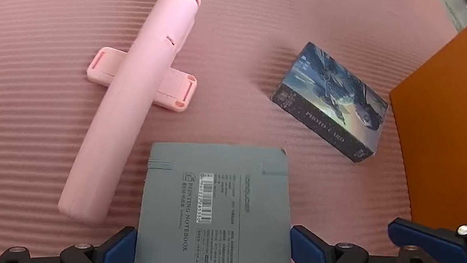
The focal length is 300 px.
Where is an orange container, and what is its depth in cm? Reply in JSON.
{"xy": [455, 149], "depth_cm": 17.5}
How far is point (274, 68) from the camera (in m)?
0.231
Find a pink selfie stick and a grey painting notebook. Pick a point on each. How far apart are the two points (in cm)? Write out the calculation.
Pink selfie stick: pixel (138, 93), depth ≈ 15.9 cm
Grey painting notebook: pixel (214, 213), depth ≈ 13.9 cm
Difference across the image ≈ 7.5 cm
Depth difference = 15.9 − 13.9 = 2.0 cm
Total distance = √(difference across the image² + depth difference²) = √(7.5² + 2.0²) = 7.8 cm
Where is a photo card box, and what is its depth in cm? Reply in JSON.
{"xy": [331, 101], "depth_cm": 20.3}
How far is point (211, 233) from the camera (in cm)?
13.5
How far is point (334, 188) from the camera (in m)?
0.209
